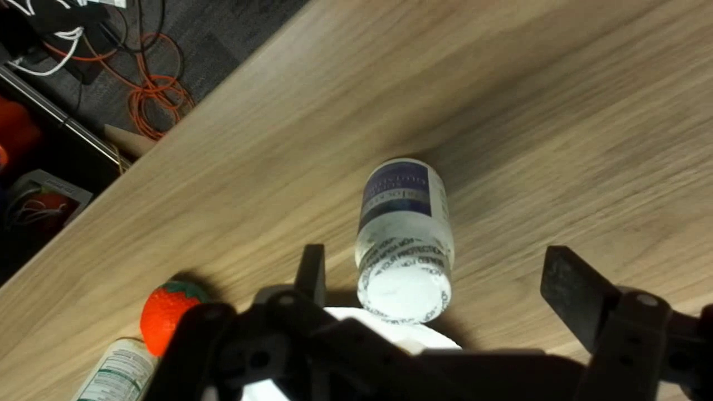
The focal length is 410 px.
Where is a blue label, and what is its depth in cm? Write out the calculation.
Location: (397, 185)
Edges: (362, 199), (428, 186)
Span in pixels = √((428 − 362)² + (199 − 186)²) = 67 px
Actual span ≈ 3.5 cm
Depth = focal length × actual span ÷ span in pixels = 410 × 3.5 ÷ 67 = 21.4 cm
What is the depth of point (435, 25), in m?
0.192
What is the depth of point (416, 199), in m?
0.191
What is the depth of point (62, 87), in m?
1.385
